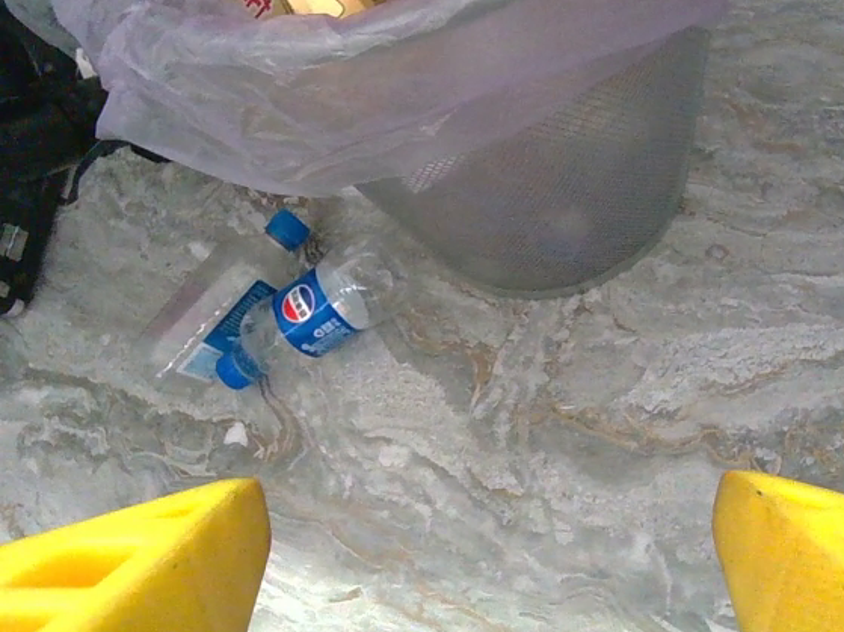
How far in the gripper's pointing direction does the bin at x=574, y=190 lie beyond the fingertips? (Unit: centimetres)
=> 20.6cm
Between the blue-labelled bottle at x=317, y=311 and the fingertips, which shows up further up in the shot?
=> the blue-labelled bottle at x=317, y=311
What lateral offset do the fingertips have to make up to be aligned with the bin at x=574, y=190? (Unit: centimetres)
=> 4.3cm to the right
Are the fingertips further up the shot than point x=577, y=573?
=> yes
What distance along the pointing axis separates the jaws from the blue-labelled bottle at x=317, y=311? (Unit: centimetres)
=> 28.6cm
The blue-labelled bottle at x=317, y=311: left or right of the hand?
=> left
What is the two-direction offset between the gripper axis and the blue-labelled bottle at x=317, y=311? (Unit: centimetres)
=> 11.4cm to the left and 11.8cm down
